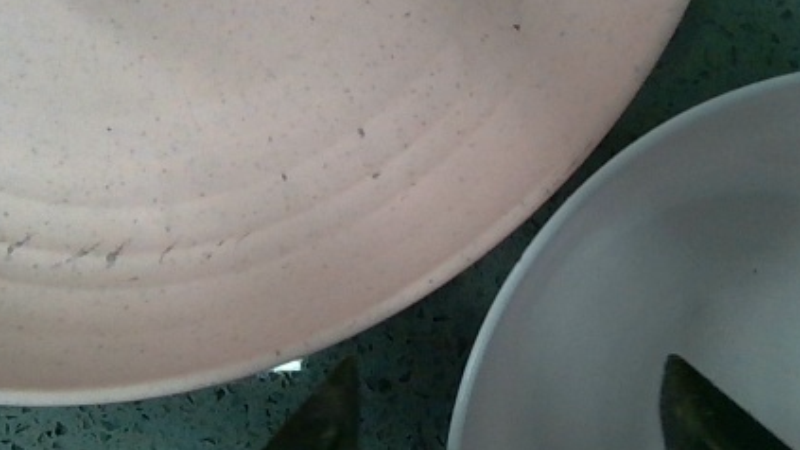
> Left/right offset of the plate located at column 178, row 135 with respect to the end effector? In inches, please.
For the fingers to line up with the plate located at column 178, row 135, the hand should shift 2.2 in left.
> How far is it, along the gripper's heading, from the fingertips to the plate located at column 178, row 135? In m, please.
Ignoring sideways offset, the plate located at column 178, row 135 is ahead of the fingertips along the gripper's pointing direction by 0.056 m.
